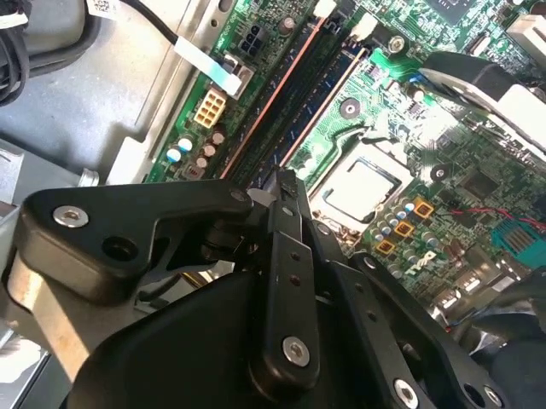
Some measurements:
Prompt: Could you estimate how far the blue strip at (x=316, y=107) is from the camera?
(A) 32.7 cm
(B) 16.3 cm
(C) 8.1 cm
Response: (B)

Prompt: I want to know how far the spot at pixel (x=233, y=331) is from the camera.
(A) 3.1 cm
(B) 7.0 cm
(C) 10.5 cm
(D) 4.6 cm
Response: (B)

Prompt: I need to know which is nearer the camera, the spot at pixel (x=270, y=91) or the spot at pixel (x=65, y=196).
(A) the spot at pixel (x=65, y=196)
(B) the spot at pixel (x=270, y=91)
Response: (A)

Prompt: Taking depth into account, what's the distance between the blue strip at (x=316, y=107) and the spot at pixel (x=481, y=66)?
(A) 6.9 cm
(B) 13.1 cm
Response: (A)

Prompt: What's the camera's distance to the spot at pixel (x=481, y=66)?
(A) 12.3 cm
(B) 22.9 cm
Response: (A)

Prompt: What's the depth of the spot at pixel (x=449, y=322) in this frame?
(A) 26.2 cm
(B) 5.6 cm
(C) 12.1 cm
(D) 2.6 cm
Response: (A)

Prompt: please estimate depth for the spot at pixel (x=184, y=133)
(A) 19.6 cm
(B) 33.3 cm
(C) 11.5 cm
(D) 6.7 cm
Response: (A)

